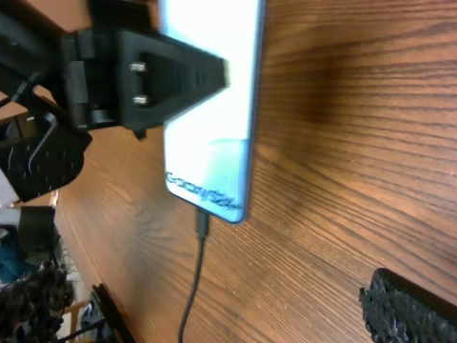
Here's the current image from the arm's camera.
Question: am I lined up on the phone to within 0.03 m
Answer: No

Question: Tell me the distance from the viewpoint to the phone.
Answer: Maybe 0.168 m.

